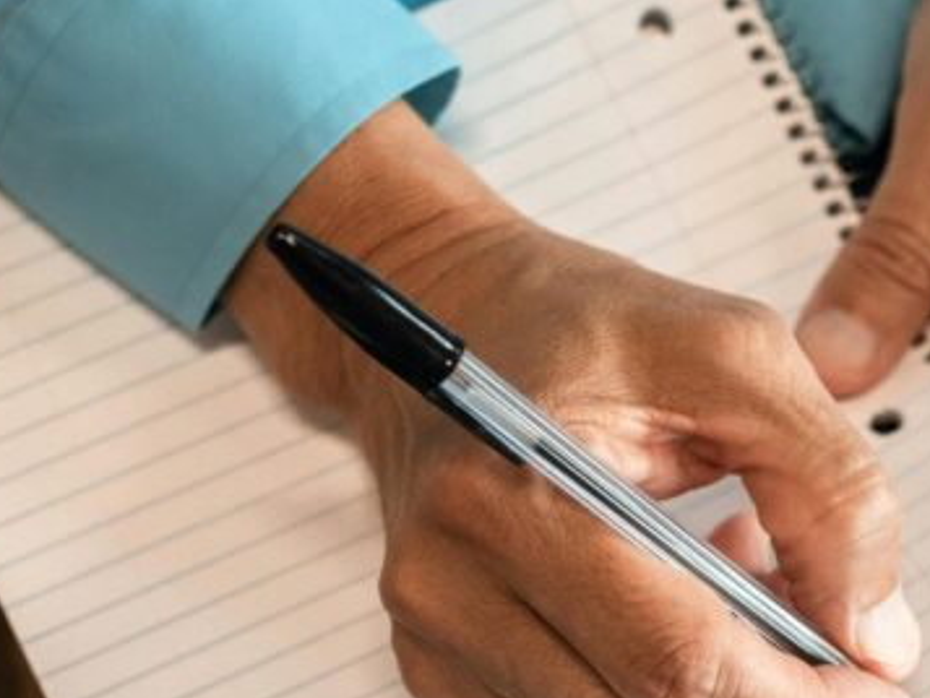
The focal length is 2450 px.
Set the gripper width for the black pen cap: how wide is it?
1.1 centimetres.
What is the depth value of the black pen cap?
41.4 centimetres.
